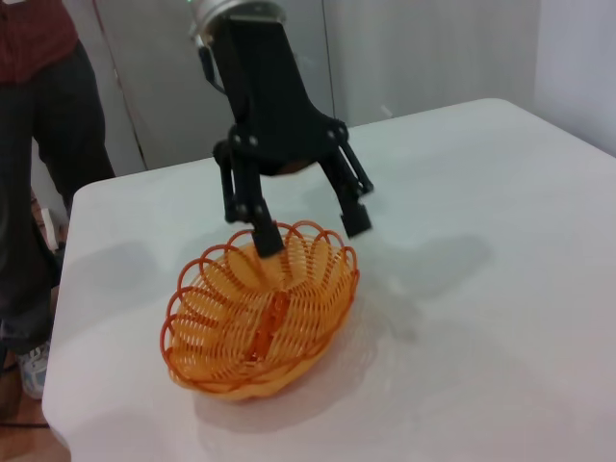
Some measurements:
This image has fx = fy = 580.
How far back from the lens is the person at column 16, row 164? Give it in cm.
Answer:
I'd estimate 118.1 centimetres.
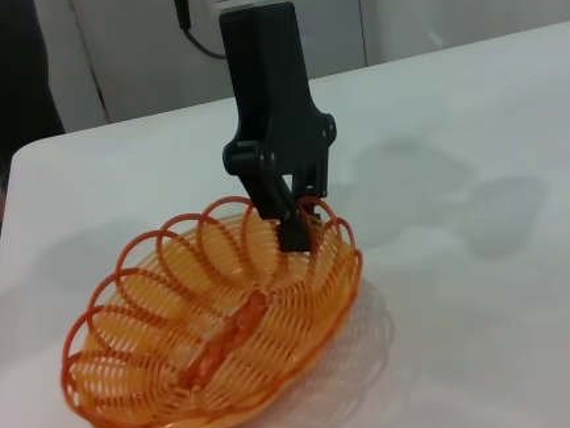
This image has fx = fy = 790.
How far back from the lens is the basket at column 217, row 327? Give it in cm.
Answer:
I'd estimate 46.5 centimetres.
